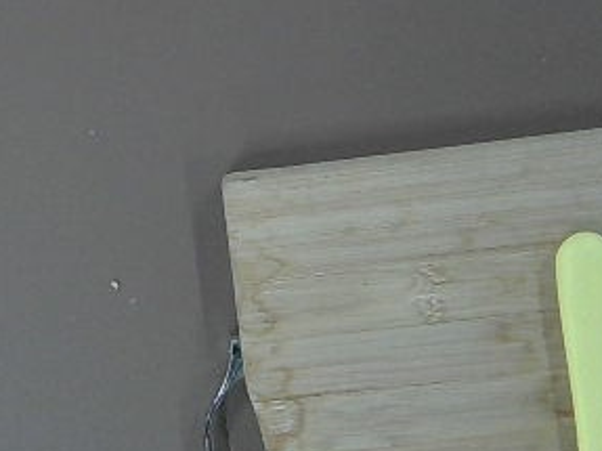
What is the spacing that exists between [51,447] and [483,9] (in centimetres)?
23.7

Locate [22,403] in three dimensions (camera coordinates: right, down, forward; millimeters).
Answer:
(-108, 69, 377)

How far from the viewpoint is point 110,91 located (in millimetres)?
364

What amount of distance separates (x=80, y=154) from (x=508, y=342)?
6.87 inches

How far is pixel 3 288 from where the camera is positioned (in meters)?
0.37

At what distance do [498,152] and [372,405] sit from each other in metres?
0.10

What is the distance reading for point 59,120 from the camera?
0.36m

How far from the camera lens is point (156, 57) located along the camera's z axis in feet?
1.20

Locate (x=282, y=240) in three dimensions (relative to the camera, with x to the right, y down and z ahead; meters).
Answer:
(-0.007, 0.005, 0.364)

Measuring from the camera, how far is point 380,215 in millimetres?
366

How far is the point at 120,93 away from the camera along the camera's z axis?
365 millimetres

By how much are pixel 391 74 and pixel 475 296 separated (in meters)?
0.09

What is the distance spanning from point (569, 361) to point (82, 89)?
20.6cm

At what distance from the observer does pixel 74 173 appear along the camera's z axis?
0.37 meters

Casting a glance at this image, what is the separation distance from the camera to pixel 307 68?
371 millimetres

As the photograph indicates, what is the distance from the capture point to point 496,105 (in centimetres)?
38.1

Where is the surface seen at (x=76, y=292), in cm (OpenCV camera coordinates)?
(-8.6, 2.6, 37.3)

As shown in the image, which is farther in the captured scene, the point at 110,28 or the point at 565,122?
the point at 565,122

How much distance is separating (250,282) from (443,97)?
0.334 ft
